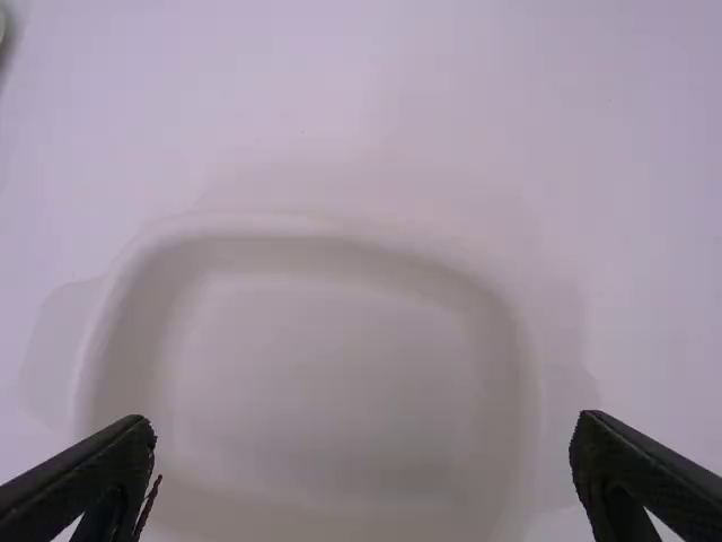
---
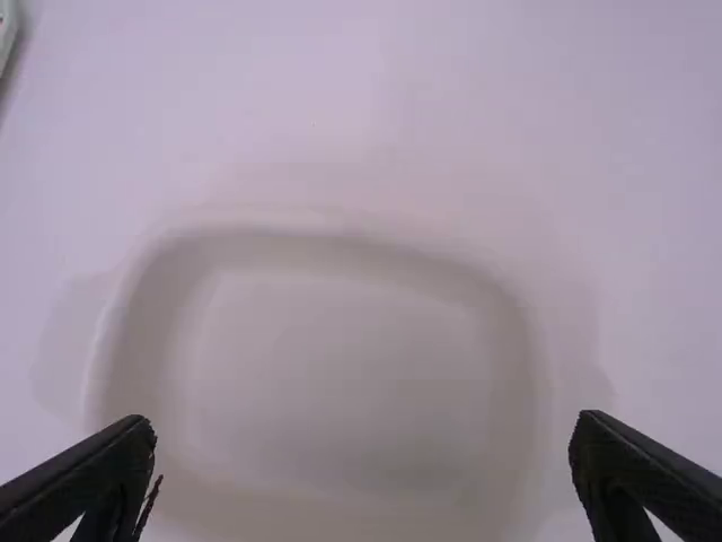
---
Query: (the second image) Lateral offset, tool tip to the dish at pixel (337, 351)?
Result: Maybe 0.013 m to the left.
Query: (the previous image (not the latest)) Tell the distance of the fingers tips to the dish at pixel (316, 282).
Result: Around 0.137 m, I'd say.
